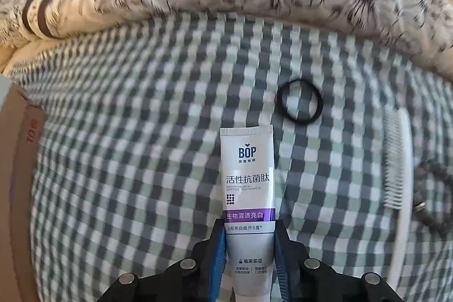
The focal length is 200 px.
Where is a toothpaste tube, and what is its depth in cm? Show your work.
Pixel: (249, 192)
Opposite edges: (224, 223), (275, 221)
Span in pixels = √((275 − 224)² + (223 − 221)²) = 51 px
Actual span ≈ 2.9 cm
Distance = focal length × actual span / span in pixels = 200 × 2.9 / 51 = 11.4 cm
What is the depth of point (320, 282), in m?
0.066
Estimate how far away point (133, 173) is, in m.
0.149
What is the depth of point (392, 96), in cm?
16.2
